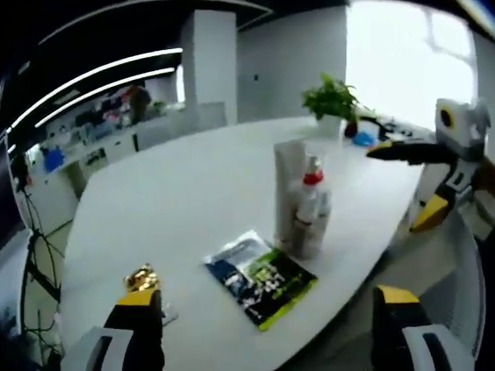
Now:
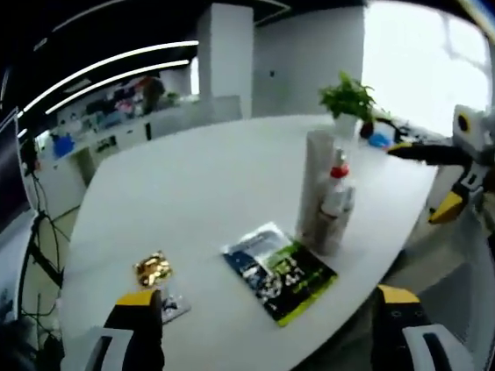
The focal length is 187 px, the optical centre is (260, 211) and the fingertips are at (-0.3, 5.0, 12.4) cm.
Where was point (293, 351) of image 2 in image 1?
[274, 354]
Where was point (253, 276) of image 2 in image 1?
[234, 284]
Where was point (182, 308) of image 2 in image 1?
[169, 316]
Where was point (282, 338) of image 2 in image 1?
[263, 343]
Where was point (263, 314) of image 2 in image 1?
[245, 320]
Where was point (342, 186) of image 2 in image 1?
[316, 192]
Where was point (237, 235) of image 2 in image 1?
[220, 244]
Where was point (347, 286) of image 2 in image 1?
[328, 289]
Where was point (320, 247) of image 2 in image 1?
[299, 253]
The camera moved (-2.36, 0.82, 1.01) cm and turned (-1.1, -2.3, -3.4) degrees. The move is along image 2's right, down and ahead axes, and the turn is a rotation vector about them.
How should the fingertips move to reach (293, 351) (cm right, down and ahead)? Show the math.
In image 1: (274, 354)
Lens distortion: too large to triangulate
Depth ≈ 17.2 cm
Right of the camera ≈ 3.9 cm
Down from the camera ≈ 16.4 cm
From the fingertips = (right, down, depth) − fingertips = (3.9, 16.4, 17.2) − (-0.3, 5.0, 12.4) = (4.2, 11.4, 4.8) cm
Would closing now pinch that exact spot? no
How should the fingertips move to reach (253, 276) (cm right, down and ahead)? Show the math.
In image 1: (234, 284)
Lens distortion: too large to triangulate
Depth ≈ 25.7 cm
Right of the camera ≈ -1.1 cm
Down from the camera ≈ 9.4 cm
From the fingertips = (right, down, depth) − fingertips = (-1.1, 9.4, 25.7) − (-0.3, 5.0, 12.4) = (-0.8, 4.4, 13.3) cm
Would closing now pinch that exact spot? no
